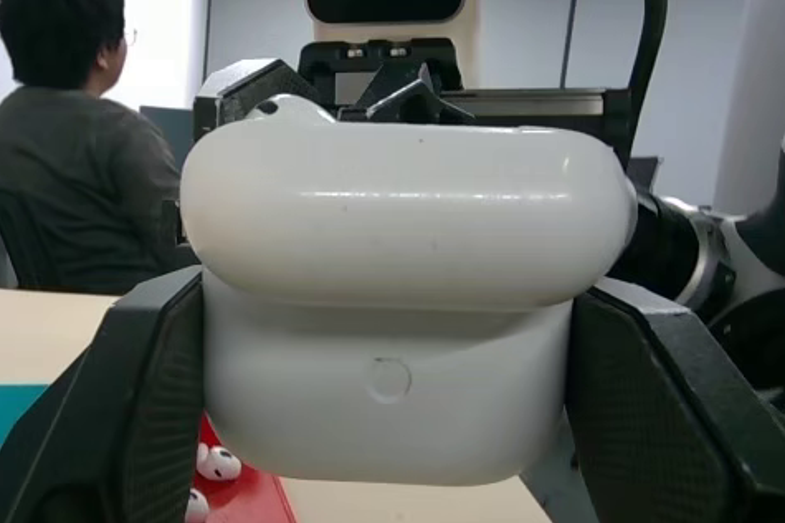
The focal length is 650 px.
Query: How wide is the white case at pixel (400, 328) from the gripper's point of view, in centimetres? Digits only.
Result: 5.0
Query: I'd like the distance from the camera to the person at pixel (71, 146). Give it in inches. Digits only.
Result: 37.4
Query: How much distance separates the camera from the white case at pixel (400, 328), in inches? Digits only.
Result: 3.3
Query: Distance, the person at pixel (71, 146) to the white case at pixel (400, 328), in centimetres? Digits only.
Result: 96.3
